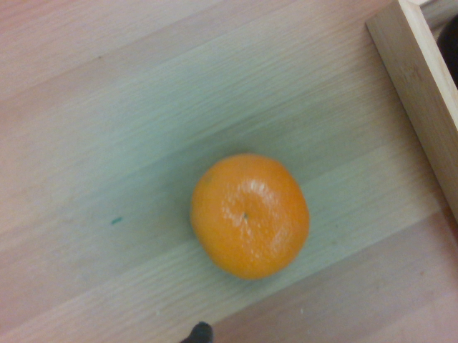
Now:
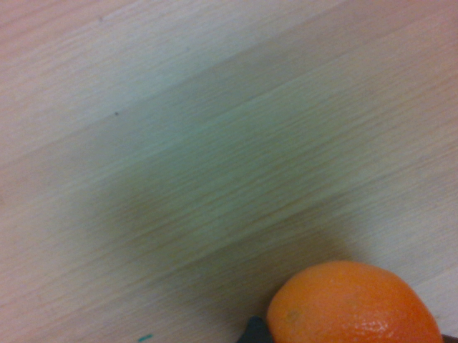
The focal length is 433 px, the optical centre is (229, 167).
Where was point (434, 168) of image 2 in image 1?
[314, 99]
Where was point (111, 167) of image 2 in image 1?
[95, 94]
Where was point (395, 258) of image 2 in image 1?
[290, 161]
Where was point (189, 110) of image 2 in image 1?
[148, 57]
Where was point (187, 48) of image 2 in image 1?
[147, 15]
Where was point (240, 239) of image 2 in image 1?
[184, 145]
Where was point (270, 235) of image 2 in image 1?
[204, 143]
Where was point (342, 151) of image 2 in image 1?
[252, 87]
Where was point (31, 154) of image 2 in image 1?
[41, 84]
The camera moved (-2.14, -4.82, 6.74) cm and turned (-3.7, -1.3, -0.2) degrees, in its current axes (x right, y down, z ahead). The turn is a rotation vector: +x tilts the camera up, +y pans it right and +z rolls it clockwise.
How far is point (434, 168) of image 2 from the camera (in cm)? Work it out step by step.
Same point in image 1: (314, 99)
Lens distortion: small
Corrected for the turn = (314, 99) rotated by (3.7, 1.3, 0.2) degrees = (326, 70)
Shift in x = 326 − 434 = -108 px
Pixels from centre = 326 − 229 = 97 px
Depth = (focal length × move right − pixels from centre × move ahead) ÷ shift = (433 × (-2.14) − 97 × 6.74) ÷ (-108) = (-926.62 − 653.78) ÷ (-108) = -1580.4 ÷ (-108) = 14.6 cm
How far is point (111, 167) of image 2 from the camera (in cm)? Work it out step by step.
Same point in image 1: (95, 94)
Lens distortion: small
Corrected for the turn = (95, 94) rotated by (3.7, 1.3, 0.2) degrees = (104, 65)
Shift in y = 65 − 167 = -102 px
Pixels from centre = 65 − 167 = -102 px
Depth = (focal length × move down − pixels from centre × move ahead) ÷ shift = (433 × (-4.82) − (-102) × 6.74) ÷ (-102) = (-2087.06 − (-687.48)) ÷ (-102) = -1399.58 ÷ (-102) = 13.7 cm
